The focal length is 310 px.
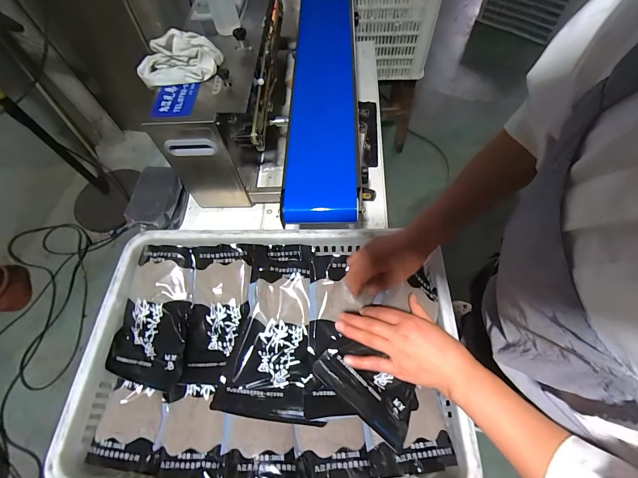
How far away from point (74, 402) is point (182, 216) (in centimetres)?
41.0

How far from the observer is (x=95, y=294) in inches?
58.07

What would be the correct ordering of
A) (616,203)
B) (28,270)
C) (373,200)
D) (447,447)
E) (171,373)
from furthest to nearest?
(28,270), (373,200), (171,373), (447,447), (616,203)

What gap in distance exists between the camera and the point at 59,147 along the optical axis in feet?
4.461

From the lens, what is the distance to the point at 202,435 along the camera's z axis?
46.3 centimetres

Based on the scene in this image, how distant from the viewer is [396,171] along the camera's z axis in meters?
1.726

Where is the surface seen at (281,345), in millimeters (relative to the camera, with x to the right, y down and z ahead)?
(-61, 171, 492)

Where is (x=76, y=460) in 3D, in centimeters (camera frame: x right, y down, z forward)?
(-37.5, 34.3, 47.5)

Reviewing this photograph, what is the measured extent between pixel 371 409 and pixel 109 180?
5.772ft

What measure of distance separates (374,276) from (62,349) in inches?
60.65

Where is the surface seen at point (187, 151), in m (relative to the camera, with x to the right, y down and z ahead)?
(-0.252, -0.168, 0.590)

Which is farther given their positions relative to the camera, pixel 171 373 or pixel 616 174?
pixel 171 373

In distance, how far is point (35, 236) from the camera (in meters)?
1.565

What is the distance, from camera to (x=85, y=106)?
1.638 m

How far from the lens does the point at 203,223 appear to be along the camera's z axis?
30.22 inches

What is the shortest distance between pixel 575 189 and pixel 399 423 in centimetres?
38.6

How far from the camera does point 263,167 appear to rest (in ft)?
2.681

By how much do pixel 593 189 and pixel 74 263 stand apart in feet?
6.323

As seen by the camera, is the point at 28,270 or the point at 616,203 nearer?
the point at 616,203

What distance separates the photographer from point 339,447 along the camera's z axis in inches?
17.00

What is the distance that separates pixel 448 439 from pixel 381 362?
0.200 metres

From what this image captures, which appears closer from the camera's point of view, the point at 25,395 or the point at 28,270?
the point at 25,395

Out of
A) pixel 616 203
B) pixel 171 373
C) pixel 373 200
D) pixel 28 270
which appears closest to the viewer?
pixel 616 203
